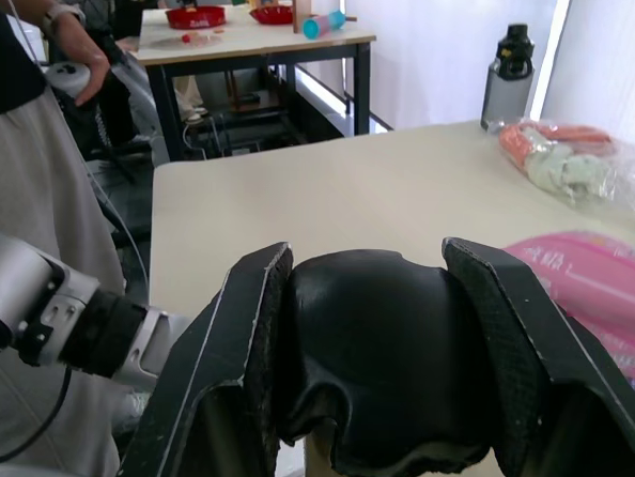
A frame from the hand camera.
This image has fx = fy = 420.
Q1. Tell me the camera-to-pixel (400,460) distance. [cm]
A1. 6.3 cm

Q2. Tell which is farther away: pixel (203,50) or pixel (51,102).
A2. pixel (203,50)

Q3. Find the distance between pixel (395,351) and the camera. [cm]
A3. 6.9 cm

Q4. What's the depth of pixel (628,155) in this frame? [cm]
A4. 60.9 cm

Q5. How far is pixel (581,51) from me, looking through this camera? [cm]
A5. 84.7 cm

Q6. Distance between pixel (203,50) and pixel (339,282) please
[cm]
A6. 144.2 cm

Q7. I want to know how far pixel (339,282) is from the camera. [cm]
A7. 7.9 cm

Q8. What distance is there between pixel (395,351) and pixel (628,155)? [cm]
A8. 72.4 cm

